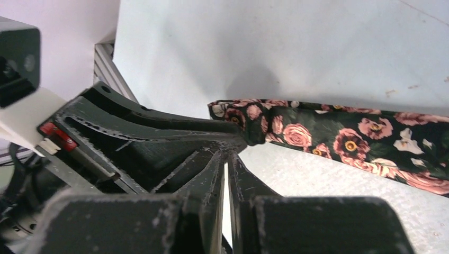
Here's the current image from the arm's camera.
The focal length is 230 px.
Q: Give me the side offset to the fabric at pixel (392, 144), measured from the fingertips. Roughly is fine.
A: Roughly 99 mm right.
